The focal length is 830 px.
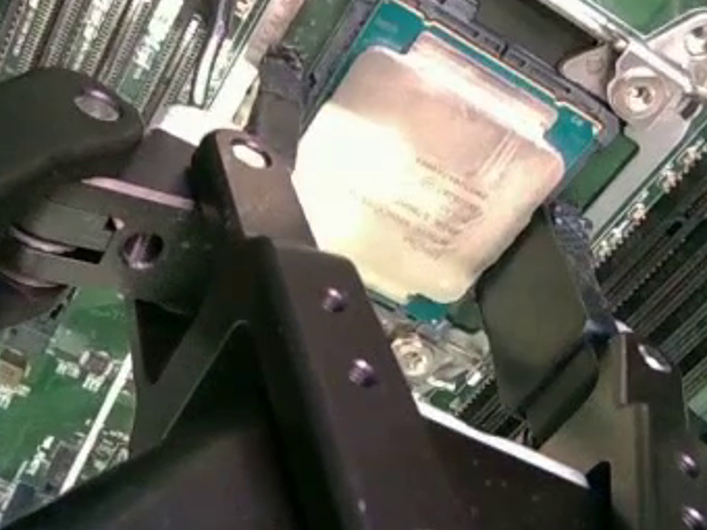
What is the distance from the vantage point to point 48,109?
0.324 feet

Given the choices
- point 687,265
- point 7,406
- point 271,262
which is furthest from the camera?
point 7,406

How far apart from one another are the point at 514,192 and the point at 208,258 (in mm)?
64

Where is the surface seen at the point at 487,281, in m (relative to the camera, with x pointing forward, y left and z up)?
(0.157, -0.025, -0.003)

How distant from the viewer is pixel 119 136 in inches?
4.03

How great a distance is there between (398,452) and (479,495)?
16 millimetres

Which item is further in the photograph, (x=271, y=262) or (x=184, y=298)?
(x=184, y=298)

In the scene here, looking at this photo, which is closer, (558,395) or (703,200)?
(558,395)

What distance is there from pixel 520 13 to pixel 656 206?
4.8 cm

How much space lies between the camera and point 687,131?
5.85 inches

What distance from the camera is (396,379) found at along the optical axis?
0.263 feet

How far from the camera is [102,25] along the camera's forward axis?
13.8cm

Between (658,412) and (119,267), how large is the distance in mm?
70

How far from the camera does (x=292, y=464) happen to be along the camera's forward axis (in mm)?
72

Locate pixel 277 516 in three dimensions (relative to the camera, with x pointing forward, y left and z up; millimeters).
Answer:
(69, 6, -21)

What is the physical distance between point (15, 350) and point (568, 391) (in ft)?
0.409

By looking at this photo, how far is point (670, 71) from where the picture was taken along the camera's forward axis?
13.6 cm

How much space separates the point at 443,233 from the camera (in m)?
0.152

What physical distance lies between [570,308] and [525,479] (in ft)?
0.149

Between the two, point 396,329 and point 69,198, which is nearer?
point 69,198

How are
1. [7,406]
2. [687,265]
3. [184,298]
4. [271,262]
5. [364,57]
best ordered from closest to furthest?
1. [271,262]
2. [184,298]
3. [364,57]
4. [687,265]
5. [7,406]

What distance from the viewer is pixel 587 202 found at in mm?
157

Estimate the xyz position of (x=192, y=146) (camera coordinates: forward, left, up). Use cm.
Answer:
(11.8, 2.3, 1.7)
